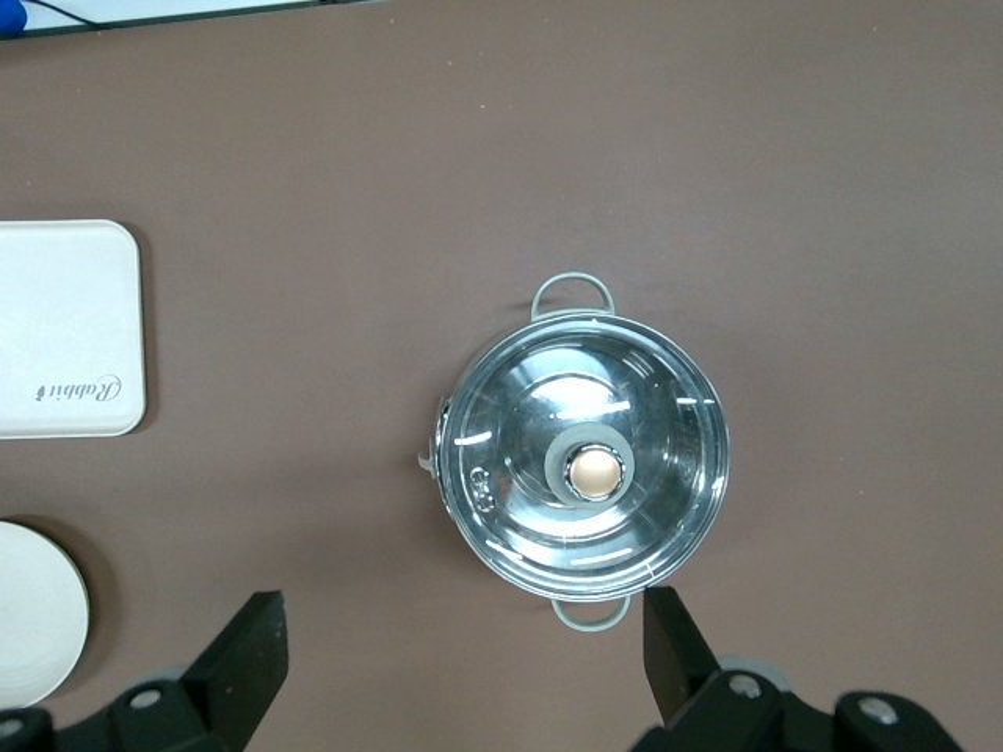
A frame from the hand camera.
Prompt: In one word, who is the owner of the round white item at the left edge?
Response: Unknown

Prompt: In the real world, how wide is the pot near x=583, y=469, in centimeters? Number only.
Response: 24.4

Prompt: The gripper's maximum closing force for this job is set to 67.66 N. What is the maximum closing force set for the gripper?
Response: The maximum closing force is set to 67.66 N.

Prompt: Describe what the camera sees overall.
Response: A pot with a clear glass lid sits on a plain brown surface. At the left edge are a white rounded-corner item with writing on it and a round white item, both partly cut off. Black gripper fingers reach in from the bottom.

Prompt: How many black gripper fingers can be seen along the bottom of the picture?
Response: Two fingers

